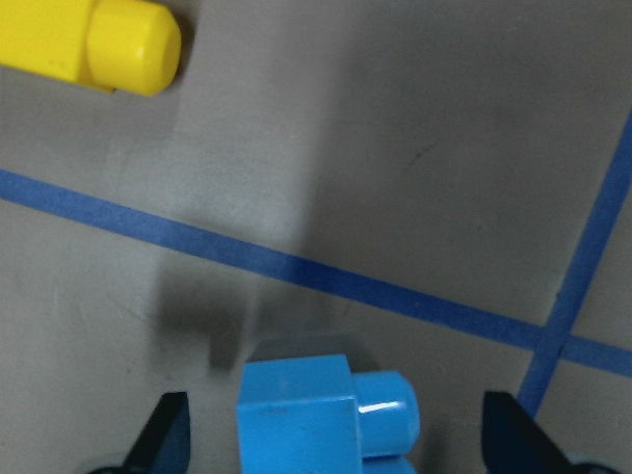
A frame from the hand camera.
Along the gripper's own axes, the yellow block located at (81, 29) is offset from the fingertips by 72 mm to the left, 113 mm up and 19 mm back.
